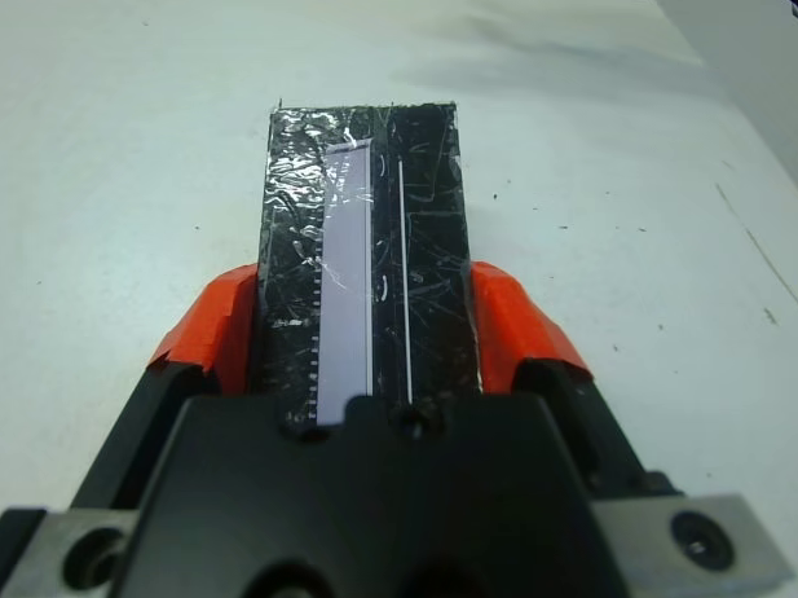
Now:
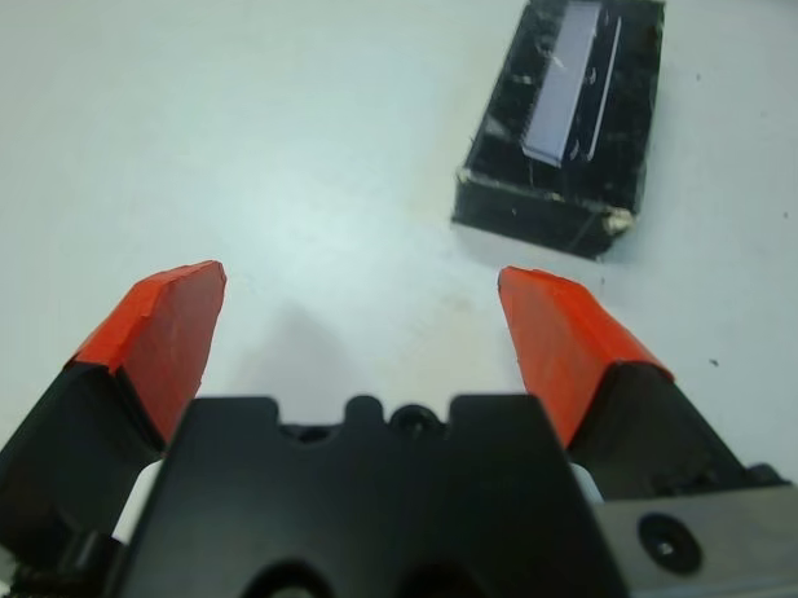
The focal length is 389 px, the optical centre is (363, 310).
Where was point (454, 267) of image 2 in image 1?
hidden
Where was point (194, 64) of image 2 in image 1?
out of view
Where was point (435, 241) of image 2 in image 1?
hidden
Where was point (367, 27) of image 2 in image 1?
[112, 163]
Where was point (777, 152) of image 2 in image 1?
[581, 264]
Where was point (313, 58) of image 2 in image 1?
[36, 214]
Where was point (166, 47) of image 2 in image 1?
out of view
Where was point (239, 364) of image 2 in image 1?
out of view
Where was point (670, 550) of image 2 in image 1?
on the gripper
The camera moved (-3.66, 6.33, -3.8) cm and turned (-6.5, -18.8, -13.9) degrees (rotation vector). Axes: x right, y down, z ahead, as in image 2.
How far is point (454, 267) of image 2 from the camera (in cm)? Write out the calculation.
Same point in image 1: hidden, so can't triangulate
Depth by eye ≈ 16.2 cm
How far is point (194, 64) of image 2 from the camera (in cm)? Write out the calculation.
Same point in image 1: out of view, so can't triangulate
Depth by eye ≈ 25.0 cm
